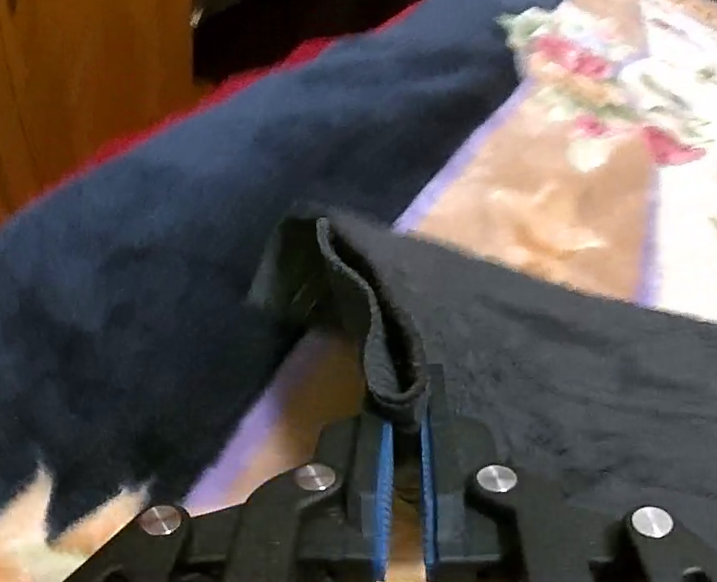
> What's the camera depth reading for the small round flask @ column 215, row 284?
Not in the image
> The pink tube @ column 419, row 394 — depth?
Not in the image
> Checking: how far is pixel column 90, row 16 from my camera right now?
59.1 cm
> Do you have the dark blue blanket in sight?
Yes
